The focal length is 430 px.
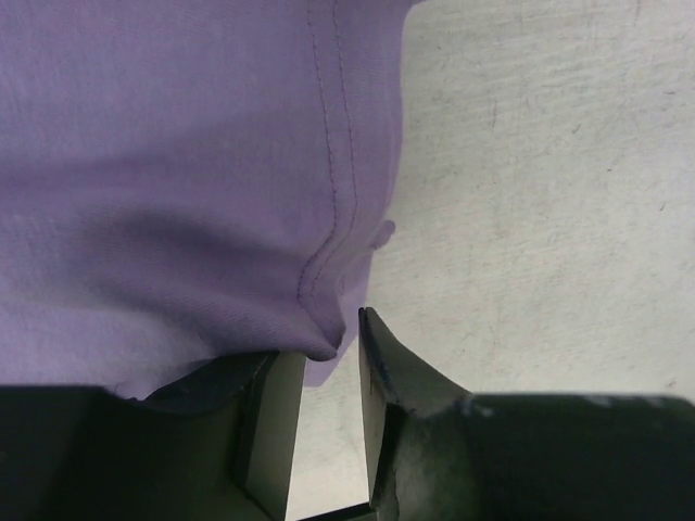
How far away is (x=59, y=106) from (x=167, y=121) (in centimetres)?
2.4

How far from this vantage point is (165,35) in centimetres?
10.0

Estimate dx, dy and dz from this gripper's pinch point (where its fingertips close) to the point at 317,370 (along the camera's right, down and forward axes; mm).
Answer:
(-9, 35, 61)

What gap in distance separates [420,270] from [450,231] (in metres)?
0.02

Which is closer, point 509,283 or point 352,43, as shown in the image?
point 352,43

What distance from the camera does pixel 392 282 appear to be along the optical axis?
0.19m

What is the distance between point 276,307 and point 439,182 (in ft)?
0.26

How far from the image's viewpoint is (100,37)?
0.10m

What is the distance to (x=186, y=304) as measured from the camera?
0.365 feet

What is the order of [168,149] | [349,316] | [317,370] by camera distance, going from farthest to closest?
[317,370]
[349,316]
[168,149]

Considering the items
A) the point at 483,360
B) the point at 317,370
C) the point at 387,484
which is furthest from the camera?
the point at 483,360

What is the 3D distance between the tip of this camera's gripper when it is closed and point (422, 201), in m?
0.06

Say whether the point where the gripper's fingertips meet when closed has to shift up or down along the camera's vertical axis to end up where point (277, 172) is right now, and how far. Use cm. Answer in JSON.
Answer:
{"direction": "up", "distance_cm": 4.3}

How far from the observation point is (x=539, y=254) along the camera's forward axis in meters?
0.20

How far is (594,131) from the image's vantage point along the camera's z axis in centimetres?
16.2

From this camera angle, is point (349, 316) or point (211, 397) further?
point (349, 316)

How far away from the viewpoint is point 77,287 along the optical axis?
0.11 metres

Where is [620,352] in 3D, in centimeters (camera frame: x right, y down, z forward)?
(17.1, 5.4, 26.2)

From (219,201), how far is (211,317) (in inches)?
1.24

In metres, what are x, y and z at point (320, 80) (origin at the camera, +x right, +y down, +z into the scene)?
(-0.007, -0.050, 0.114)

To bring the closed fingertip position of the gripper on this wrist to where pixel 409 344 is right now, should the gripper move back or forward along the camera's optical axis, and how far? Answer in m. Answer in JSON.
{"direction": "forward", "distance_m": 0.066}

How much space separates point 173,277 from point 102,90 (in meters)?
0.05

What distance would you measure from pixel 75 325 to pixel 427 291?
0.14 meters

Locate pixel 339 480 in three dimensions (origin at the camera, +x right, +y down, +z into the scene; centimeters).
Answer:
(-0.4, 14.6, 28.8)

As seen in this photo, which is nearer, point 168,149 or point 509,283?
point 168,149

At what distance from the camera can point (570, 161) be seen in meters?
0.17

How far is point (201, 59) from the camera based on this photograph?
104 millimetres
